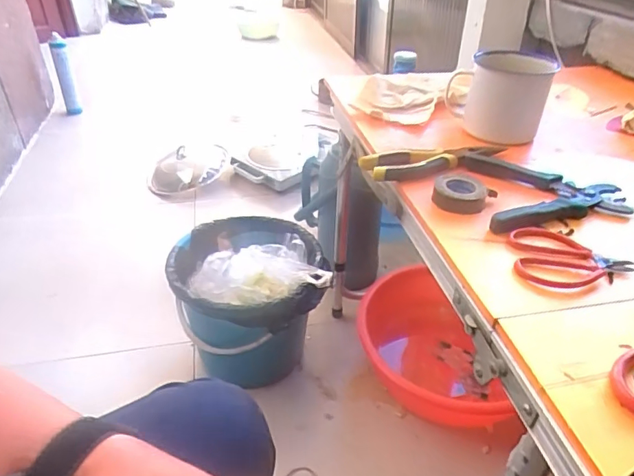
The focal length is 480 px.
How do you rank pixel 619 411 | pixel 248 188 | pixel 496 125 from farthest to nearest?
pixel 248 188 → pixel 496 125 → pixel 619 411

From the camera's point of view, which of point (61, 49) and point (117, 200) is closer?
point (117, 200)

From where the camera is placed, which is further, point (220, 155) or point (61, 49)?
point (61, 49)

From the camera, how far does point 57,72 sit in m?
2.17

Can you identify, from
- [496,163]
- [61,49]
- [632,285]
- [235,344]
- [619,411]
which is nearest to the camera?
[619,411]

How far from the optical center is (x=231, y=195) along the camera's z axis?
1.62 metres

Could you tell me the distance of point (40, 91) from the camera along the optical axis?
2.14 m

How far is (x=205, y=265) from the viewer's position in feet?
3.03

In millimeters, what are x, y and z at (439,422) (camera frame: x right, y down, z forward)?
(227, 342, 903)

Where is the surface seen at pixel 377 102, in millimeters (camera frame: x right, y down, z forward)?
(87, -195, 694)

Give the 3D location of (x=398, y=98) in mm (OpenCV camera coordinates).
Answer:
(120, -205, 711)

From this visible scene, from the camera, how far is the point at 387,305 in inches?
41.77

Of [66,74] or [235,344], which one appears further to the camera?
[66,74]

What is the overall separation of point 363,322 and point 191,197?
2.918 ft

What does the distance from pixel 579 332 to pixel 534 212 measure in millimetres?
148

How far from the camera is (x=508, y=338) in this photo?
36.0 centimetres

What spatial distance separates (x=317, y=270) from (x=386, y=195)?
311mm

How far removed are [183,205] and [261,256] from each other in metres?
0.76

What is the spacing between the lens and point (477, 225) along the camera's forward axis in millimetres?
472

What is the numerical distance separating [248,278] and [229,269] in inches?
2.20

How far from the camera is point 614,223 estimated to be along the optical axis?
0.48 metres

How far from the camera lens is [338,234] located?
990 mm

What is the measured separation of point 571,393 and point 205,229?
0.80 metres
